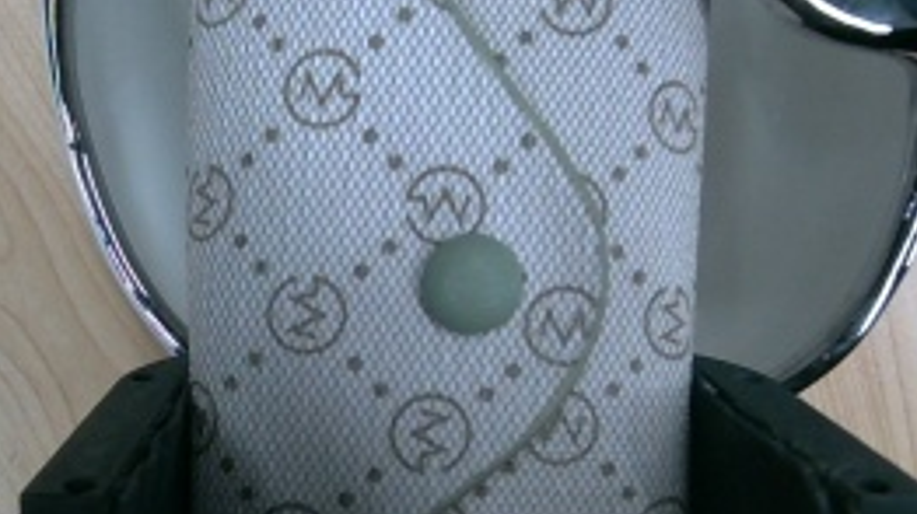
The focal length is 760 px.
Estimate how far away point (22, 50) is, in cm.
17.2
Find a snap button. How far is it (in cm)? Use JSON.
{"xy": [446, 288], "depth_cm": 7.6}
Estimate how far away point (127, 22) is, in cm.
11.7
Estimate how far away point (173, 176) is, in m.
0.13
